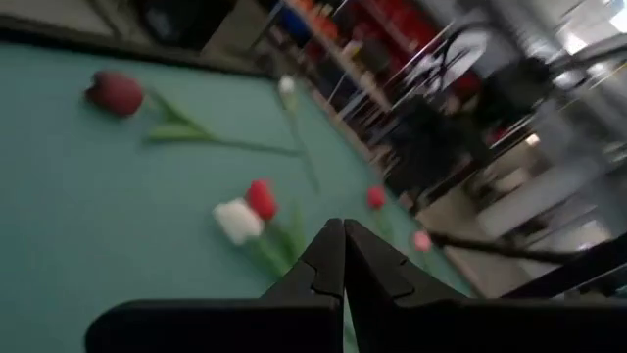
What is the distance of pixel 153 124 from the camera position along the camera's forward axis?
0.342 m

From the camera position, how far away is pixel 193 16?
2.290 meters

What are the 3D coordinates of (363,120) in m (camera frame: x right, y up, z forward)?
(0.530, 0.651, 3.480)

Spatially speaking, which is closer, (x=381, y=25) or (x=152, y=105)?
(x=152, y=105)

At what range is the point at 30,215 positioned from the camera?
204 mm

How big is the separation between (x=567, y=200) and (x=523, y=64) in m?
5.254

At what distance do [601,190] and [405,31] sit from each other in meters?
3.456

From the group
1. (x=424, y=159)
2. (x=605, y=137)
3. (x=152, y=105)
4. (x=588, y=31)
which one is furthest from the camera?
(x=605, y=137)

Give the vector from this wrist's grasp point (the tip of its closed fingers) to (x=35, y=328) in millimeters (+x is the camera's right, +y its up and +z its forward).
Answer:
(-162, -62, 61)

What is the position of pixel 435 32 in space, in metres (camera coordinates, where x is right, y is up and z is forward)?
(1.363, 1.666, 3.580)

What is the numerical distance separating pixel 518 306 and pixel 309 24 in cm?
326.2

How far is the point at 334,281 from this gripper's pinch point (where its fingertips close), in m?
0.047

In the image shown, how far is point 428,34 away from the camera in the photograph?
3605 millimetres

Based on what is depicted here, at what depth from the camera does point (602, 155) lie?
418.6 centimetres

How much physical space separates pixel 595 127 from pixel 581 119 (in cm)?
20.0

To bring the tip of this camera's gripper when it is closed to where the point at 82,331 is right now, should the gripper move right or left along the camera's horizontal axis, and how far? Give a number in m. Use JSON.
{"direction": "left", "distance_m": 0.146}

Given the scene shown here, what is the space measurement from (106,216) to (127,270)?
0.153 ft

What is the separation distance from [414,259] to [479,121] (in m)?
0.302

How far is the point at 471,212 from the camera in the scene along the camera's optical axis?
5.112m

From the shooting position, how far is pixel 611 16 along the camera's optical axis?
303.3cm

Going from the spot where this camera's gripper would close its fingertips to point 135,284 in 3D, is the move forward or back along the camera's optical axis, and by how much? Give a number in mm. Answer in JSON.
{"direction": "forward", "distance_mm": 113}

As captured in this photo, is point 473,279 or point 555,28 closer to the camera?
point 473,279

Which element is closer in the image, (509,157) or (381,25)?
(381,25)

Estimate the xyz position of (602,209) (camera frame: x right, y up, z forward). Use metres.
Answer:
(3.948, -0.409, 4.309)

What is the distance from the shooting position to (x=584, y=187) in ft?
14.242

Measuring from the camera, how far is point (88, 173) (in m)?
0.251

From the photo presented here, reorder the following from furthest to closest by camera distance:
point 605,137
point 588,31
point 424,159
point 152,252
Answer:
1. point 605,137
2. point 588,31
3. point 424,159
4. point 152,252
